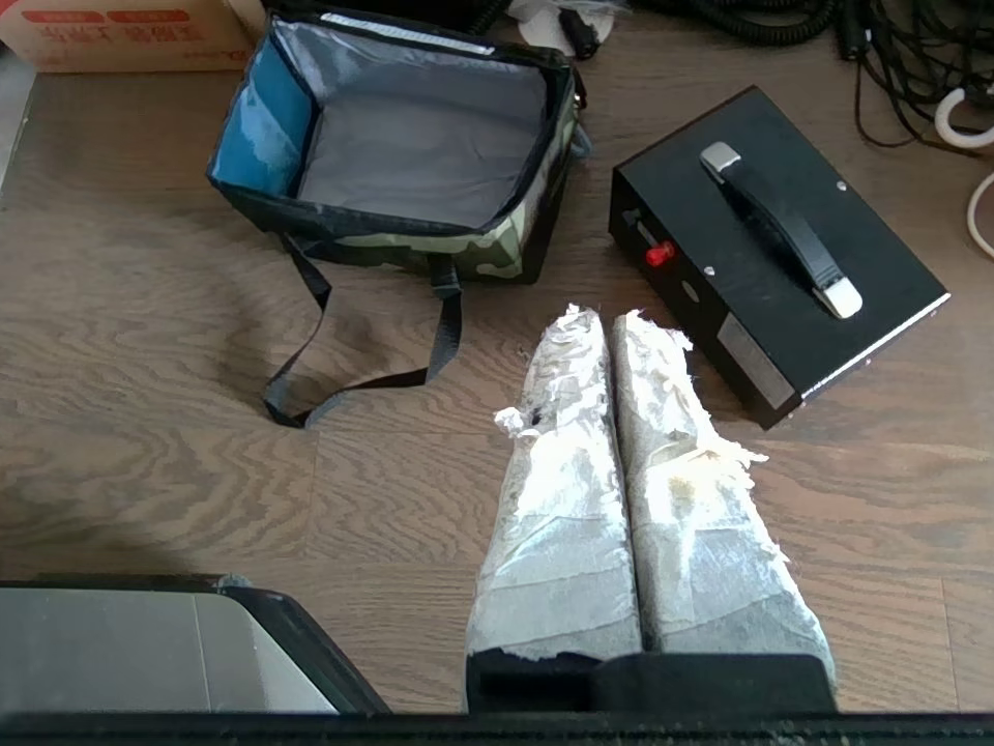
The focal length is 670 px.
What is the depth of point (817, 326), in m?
0.558
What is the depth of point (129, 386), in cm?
73.1
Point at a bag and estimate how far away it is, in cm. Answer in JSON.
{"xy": [392, 156], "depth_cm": 79.0}
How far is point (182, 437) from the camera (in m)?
0.710
